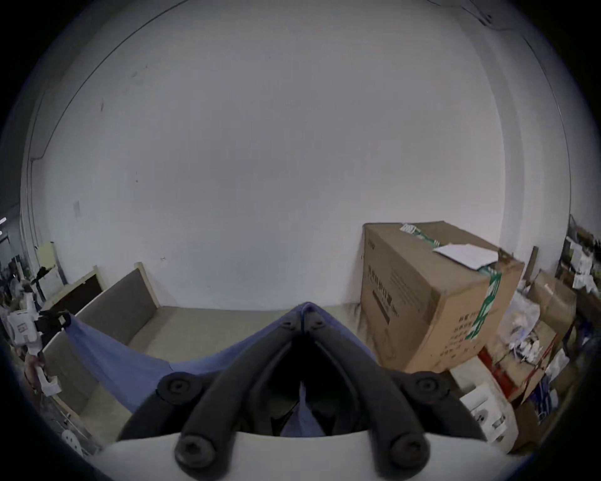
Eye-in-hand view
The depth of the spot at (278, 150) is 76.3 centimeters.
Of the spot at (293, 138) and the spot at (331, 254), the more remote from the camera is the spot at (331, 254).
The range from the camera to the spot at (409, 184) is 79.8 centimeters.
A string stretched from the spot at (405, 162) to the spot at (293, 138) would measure 58.0 centimeters.
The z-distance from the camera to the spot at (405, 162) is 75.9 centimeters.
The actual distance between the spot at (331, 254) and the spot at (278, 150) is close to 59.4 centimeters.
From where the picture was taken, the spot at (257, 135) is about 73.6 centimeters away.
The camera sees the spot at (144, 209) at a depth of 83.9 centimeters.
